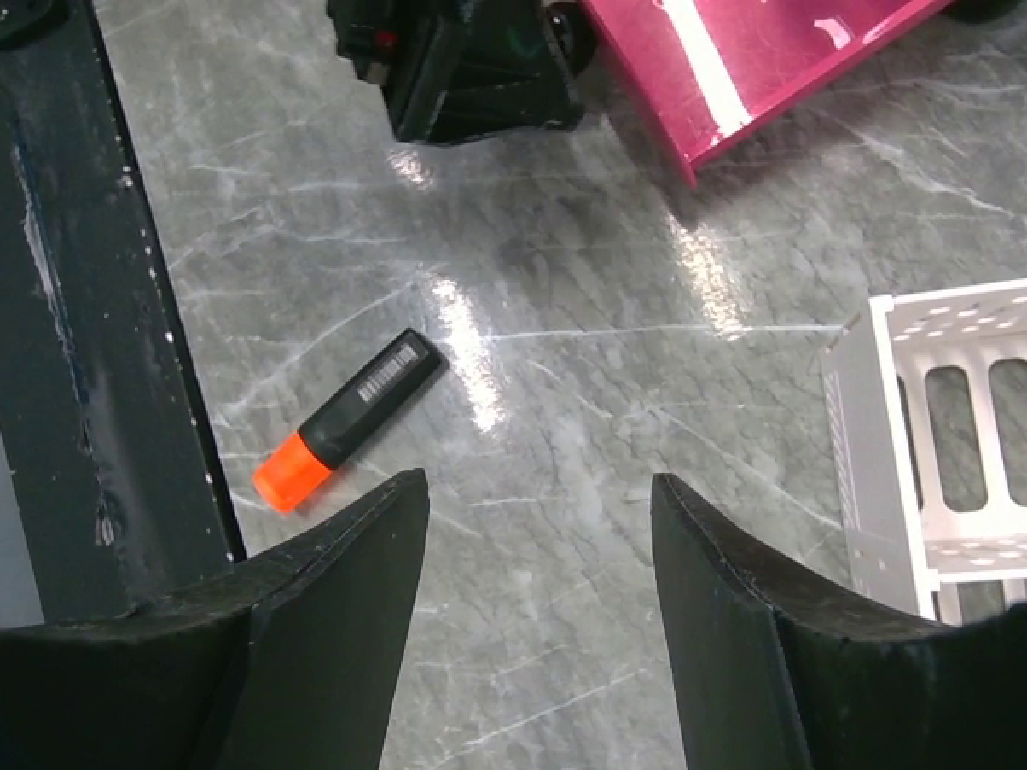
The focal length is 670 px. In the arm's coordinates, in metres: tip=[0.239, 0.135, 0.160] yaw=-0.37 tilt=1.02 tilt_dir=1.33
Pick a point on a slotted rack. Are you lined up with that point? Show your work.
Slotted rack: pixel (911, 554)
Going straight down, the gripper lands at: (621, 491)
Gap right in the picture: about 0.093 m
Gap up in the picture: about -0.018 m
Picture right, in the arm's axes = (cos(yaw), sin(yaw)) = (cos(-0.37), sin(-0.37)) = (0.932, -0.362)
Picture up, in the arm's axes = (-sin(yaw), cos(yaw)) = (0.362, 0.932)
Move = gap right * picture right + gap up * picture up = 0.093 * (0.932, -0.362) + (-0.018) * (0.362, 0.932) = (0.080, -0.050) m
Goal = tip + move = (0.239, 0.135) + (0.080, -0.050) = (0.319, 0.085) m
Distance to move = sqrt(0.080^2 + (-0.050)^2) = 0.094 m
Lined up (within 0.02 m)? 0.094 >= 0.02, so no
